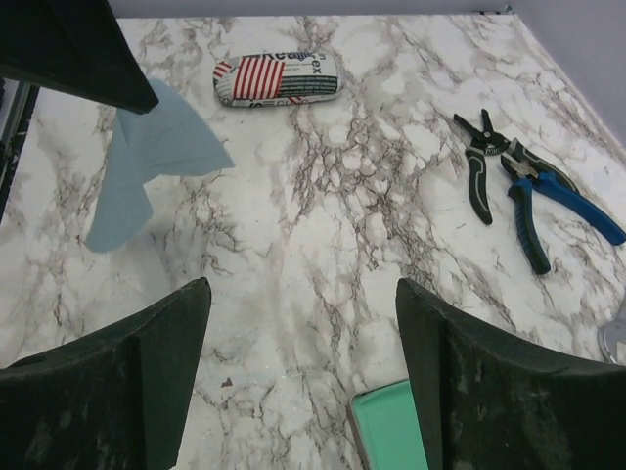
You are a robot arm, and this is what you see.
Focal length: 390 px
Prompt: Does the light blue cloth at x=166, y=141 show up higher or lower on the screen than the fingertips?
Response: Higher.

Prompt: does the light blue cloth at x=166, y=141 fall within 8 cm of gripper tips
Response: Nope.

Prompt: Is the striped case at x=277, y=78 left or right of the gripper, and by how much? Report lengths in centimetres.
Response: Left 3.8 cm.

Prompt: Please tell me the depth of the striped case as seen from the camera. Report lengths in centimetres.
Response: ~45.2 cm.

